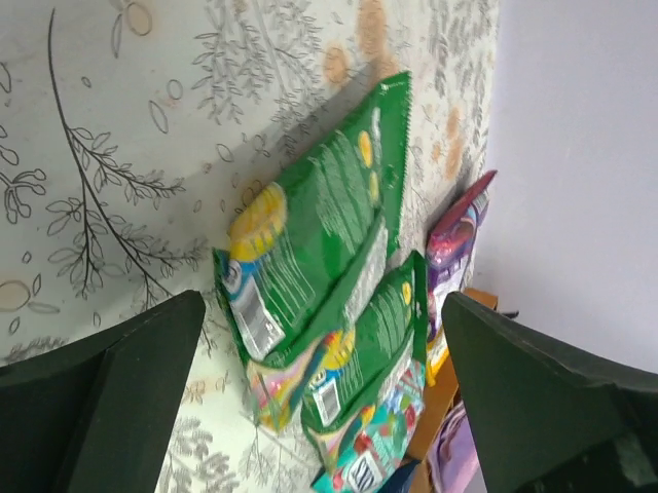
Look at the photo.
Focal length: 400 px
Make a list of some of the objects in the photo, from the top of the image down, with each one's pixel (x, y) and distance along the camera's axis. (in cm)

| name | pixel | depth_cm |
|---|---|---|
| green snack bag | [395, 122] | 22.9 |
| purple plastic package | [450, 242] | 39.1 |
| green snack bag | [290, 247] | 16.7 |
| green snack bag | [277, 383] | 18.3 |
| green snack bag | [343, 396] | 28.0 |
| brown cardboard box | [438, 400] | 50.8 |
| green snack bag | [379, 449] | 38.9 |
| purple plastic package | [452, 458] | 54.7 |

